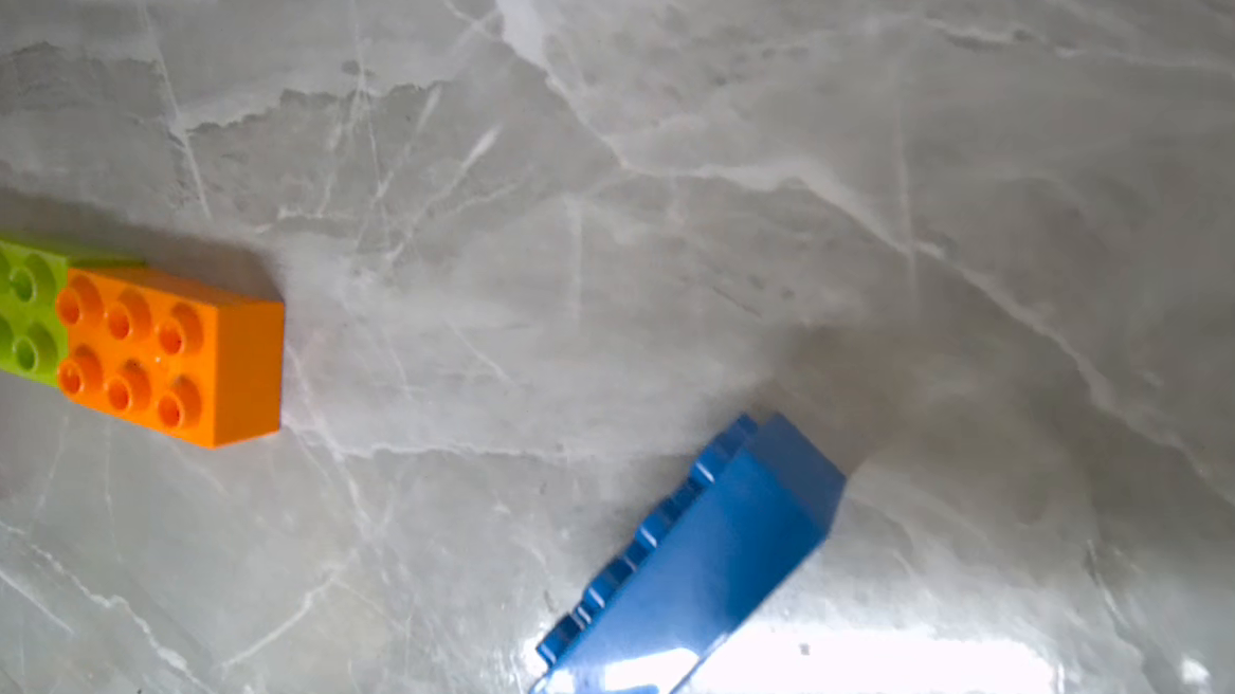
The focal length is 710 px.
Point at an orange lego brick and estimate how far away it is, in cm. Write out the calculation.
Pixel: (171, 358)
Edges: (67, 329), (280, 384)
Apparent size = sqrt((280 - 67)^2 + (384 - 329)^2) = 220 px
Physical size: about 5.2 cm
Distance from the camera = focal length * physical size / apparent size = 710 * 5.2 / 220 = 16.8 cm
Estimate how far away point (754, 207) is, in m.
0.14
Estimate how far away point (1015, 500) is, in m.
0.13
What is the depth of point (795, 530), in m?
0.12
